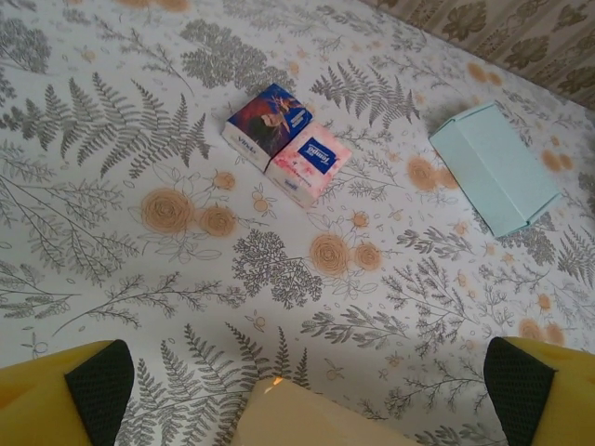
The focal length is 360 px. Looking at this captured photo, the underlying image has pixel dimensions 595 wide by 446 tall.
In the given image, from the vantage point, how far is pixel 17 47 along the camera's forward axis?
292 mm

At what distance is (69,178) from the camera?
271mm

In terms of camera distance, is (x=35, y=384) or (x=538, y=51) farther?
(x=538, y=51)

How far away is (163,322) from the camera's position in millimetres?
260

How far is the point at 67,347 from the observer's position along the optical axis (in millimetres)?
232

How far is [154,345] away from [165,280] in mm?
47

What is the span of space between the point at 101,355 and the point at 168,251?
208 millimetres

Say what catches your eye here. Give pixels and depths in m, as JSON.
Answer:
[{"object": "teal box", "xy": [493, 167], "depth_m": 0.419}]

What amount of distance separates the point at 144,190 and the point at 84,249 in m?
0.06

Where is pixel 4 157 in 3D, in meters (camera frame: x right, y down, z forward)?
(-0.214, -0.048, 0.259)

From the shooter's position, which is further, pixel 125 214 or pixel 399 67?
pixel 399 67

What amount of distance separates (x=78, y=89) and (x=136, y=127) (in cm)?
5.5

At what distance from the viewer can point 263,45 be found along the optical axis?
1.327 ft

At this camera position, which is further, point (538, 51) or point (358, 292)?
point (538, 51)

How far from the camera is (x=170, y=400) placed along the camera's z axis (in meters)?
0.24

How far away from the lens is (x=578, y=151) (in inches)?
24.01

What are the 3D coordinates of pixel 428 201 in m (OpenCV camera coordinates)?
(0.147, -0.026, 0.417)

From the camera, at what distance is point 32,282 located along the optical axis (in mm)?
238
